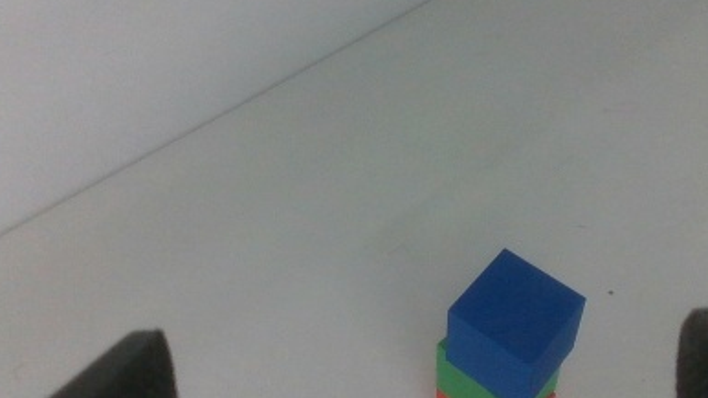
For this image, determine the depth of the surface at (x=404, y=109).
28.9 inches
For this image, determine the depth of the surface at (x=424, y=96).
29.3 inches
For this image, determine the depth of the surface at (x=28, y=48).
22.6 inches
For this image, determine the depth of the surface at (x=514, y=224).
25.1 inches
For this image, determine the depth of the surface at (x=287, y=11).
26.7 inches
For this image, determine the depth of the surface at (x=648, y=329).
22.2 inches
I'd like the distance from the camera to the surface at (x=221, y=215).
26.5 inches
